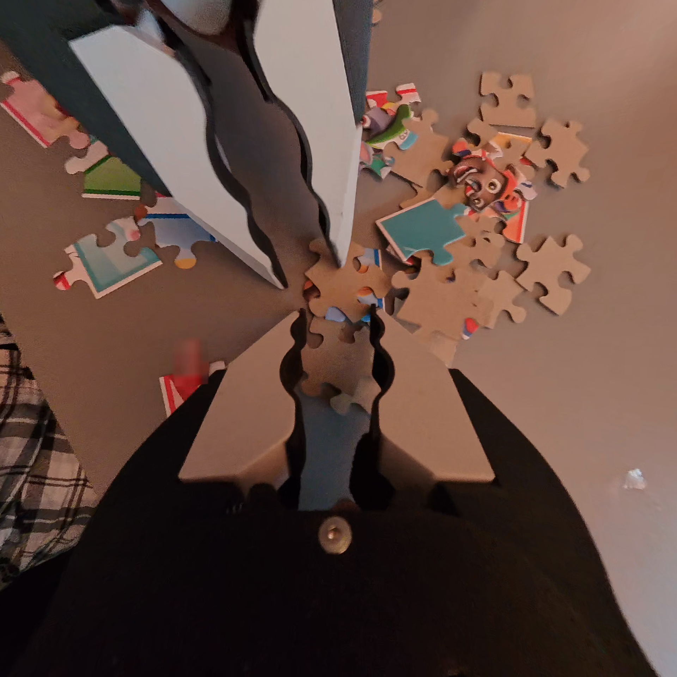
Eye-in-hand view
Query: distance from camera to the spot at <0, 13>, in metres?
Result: around 0.067m
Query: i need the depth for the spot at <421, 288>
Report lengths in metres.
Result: around 0.159m
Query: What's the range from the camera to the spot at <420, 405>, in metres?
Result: around 0.080m
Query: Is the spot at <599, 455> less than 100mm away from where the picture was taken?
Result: nope
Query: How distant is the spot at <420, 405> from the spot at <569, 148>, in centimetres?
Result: around 21.5cm
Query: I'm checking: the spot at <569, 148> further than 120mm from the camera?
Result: yep
